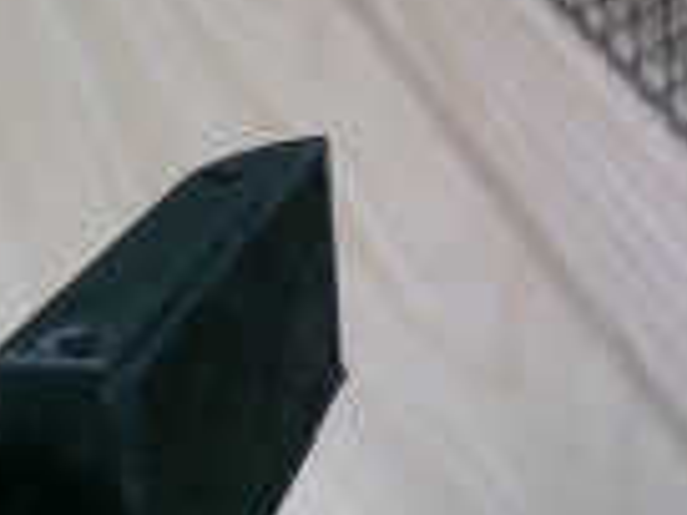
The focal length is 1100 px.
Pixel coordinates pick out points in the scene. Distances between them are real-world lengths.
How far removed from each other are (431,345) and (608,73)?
0.084 meters

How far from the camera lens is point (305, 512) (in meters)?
0.221

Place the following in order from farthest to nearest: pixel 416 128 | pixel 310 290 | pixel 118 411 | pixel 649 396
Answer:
pixel 416 128
pixel 649 396
pixel 310 290
pixel 118 411

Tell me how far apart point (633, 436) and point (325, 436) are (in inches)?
2.40

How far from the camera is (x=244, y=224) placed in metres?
0.079

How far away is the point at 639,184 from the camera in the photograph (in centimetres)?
24.3

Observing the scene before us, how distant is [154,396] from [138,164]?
0.736 ft

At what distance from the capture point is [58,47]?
1.044ft

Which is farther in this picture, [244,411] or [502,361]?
[502,361]

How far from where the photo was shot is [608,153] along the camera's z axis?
25.0 cm

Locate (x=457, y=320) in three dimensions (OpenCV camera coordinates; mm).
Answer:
(24, 13, 236)

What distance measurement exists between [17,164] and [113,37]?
0.045 metres

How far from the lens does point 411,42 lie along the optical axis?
11.32 inches

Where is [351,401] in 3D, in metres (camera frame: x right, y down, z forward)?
(0.003, 0.029, 0.232)

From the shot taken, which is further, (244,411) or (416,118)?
(416,118)

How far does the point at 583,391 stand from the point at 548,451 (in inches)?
0.56

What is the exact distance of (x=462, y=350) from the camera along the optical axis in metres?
0.232

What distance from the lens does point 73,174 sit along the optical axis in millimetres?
289

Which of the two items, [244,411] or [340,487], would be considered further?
[340,487]

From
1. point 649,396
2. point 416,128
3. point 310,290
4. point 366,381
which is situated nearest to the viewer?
point 310,290

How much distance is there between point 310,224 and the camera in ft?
0.297

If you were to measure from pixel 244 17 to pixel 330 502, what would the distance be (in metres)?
0.143

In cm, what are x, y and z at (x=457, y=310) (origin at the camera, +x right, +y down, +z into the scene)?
(2.5, 1.1, 23.7)
